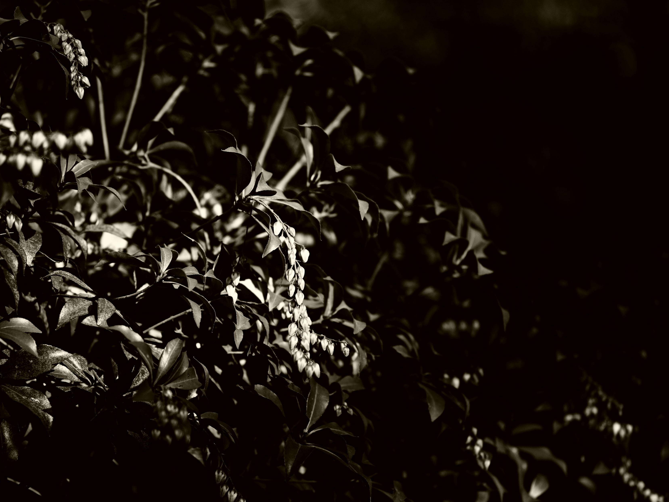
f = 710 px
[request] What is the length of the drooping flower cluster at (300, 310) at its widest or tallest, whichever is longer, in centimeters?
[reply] 10.4 cm
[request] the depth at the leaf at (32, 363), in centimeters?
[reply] 43.7 cm
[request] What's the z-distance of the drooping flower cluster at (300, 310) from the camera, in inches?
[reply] 18.0 in
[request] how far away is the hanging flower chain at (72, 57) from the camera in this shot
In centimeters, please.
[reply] 45.9 cm
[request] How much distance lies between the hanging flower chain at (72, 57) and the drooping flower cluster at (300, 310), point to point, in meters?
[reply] 0.220 m
